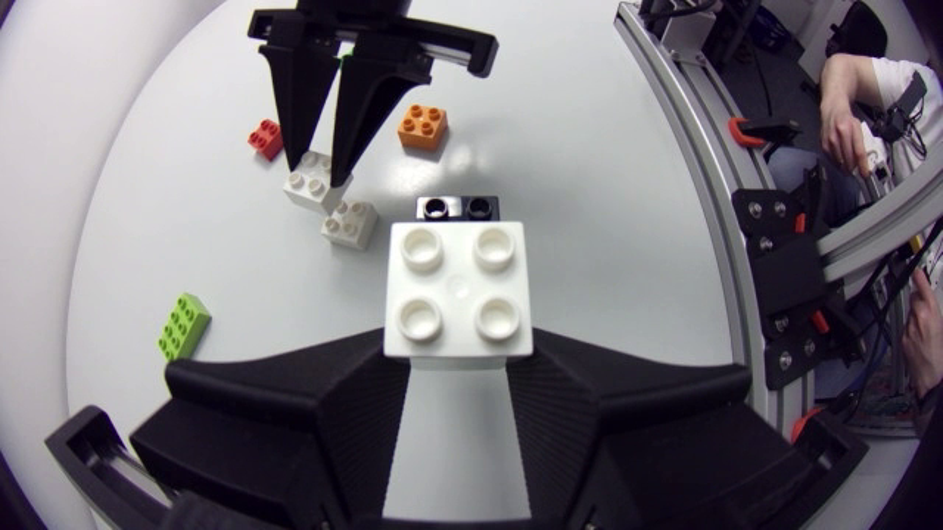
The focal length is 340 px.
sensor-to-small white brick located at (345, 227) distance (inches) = 8.9
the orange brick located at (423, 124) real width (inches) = 1.4
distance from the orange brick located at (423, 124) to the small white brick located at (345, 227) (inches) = 4.0
